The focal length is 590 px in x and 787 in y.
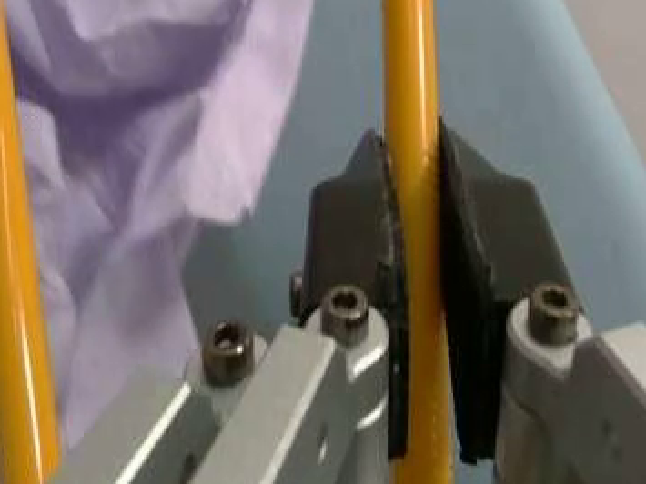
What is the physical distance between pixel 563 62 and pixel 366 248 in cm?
51.3

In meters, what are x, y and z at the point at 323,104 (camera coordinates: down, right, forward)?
(-0.104, 0.000, 0.588)

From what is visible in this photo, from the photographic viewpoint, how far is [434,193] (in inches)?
4.62

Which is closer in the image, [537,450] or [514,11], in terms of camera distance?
[537,450]

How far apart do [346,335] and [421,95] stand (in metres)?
0.050

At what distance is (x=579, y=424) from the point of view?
0.078m

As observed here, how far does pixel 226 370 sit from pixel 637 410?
0.181 ft

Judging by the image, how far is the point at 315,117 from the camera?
590 millimetres

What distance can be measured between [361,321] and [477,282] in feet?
0.069

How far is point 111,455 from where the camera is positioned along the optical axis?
0.235ft

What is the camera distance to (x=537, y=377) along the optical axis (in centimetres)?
8.3

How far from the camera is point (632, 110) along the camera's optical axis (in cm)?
63.1

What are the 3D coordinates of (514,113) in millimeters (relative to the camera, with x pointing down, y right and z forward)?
(-90, 179, 539)

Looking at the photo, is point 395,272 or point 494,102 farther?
point 494,102

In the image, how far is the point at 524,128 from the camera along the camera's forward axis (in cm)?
53.6

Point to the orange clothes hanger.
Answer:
(410, 13)

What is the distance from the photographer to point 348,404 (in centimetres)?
8.3

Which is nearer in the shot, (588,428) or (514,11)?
(588,428)
